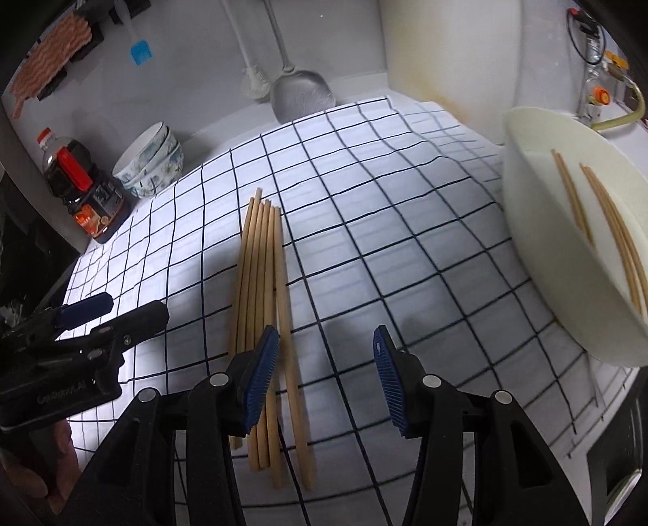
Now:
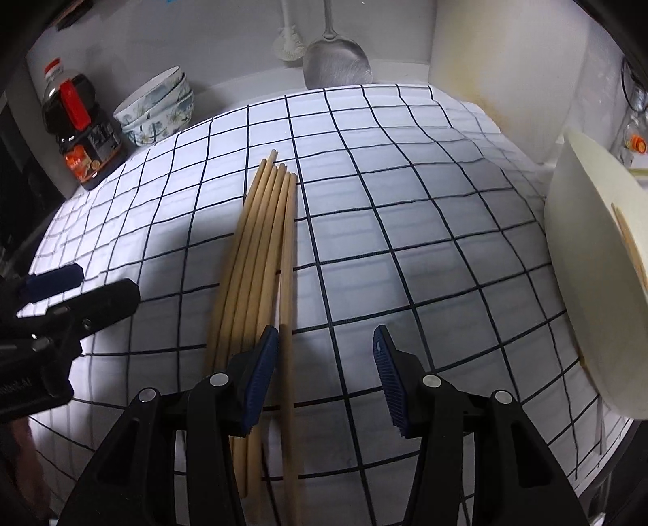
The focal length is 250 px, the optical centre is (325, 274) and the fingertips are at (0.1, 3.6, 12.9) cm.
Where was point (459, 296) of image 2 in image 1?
[422, 282]
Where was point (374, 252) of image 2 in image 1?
[347, 260]
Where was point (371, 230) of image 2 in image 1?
[344, 242]
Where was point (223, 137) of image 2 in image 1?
[215, 182]
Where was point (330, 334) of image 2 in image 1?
[319, 329]
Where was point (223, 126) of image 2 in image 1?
[213, 171]
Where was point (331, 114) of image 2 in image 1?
[302, 145]
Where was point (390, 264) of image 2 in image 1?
[361, 267]
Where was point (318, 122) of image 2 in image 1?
[292, 154]
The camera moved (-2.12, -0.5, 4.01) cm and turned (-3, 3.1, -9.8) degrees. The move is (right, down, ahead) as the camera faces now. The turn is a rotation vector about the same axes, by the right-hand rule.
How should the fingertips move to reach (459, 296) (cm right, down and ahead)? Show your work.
Same point in image 1: (422, 282)
Lens distortion: too large to triangulate
Depth ≈ 13.3 cm
Right of the camera ≈ 8.0 cm
Down from the camera ≈ 1.3 cm
Offset = (right, down, depth) − fingertips = (8.0, 1.3, 13.3) − (0.1, 3.6, 12.9) = (7.9, -2.3, 0.4) cm
Between the fingers? no
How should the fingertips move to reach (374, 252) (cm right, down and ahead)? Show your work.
Same point in image 1: (347, 260)
Lens distortion: small
Corrected for the turn = (347, 260) rotated by (3, -3.1, 9.8) degrees = (337, 250)
Parallax in x = 337 − 374 = -37 px
Pixels from centre = 337 − 325 = 12 px
Depth = (focal length × move right − pixels from centre × move ahead) / parallax = (250 × (-2.12) − 12 × 4.01) / (-37) = (-530 − 48.12) / (-37) = -578.12 / (-37) = 15.6 cm
Right of the camera = (x − centre x) × depth / focal length = (374 − 325) × 15.6 / 250 = 3.1 cm
Down from the camera = (y − centre y) × depth / focal length = (252 − 274) × 15.6 / 250 = -1.4 cm
Offset = (right, down, depth) − fingertips = (3.1, -1.4, 15.6) − (0.1, 3.6, 12.9) = (3.0, -5.0, 2.7) cm
Between the fingers? no
